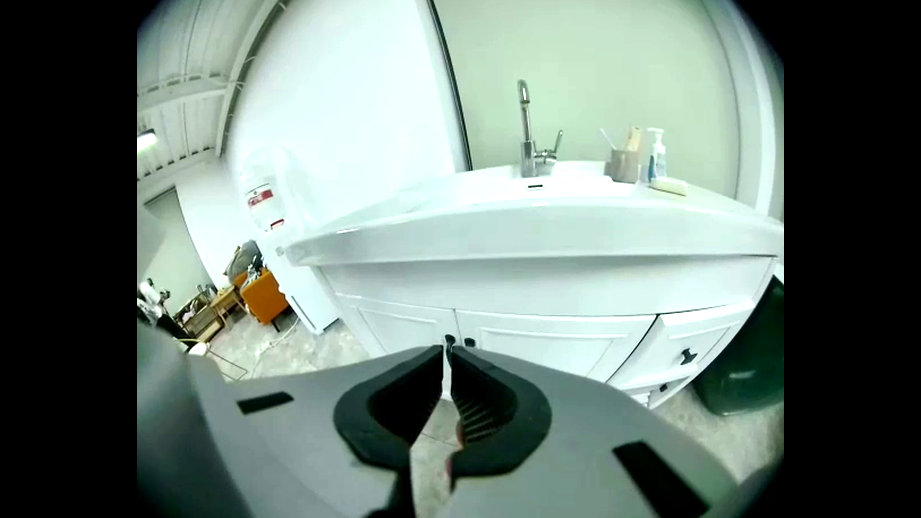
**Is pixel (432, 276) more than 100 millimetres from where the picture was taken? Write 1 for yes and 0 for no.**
1

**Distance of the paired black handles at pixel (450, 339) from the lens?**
Approximately 282 millimetres.

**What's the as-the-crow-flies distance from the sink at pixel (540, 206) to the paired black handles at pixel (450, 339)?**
The distance is about 254 millimetres.

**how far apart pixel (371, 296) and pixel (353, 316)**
About 145 millimetres apart.

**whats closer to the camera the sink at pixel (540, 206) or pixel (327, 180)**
Pretty sure it's the sink at pixel (540, 206).

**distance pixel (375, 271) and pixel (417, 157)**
approx 547 millimetres

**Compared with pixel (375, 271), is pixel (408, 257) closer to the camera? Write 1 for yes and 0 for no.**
1

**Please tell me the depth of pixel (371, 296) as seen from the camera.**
285 millimetres or so.

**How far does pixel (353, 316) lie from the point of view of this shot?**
Roughly 359 millimetres from the viewpoint.

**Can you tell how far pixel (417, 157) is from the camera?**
Depth: 598 millimetres.

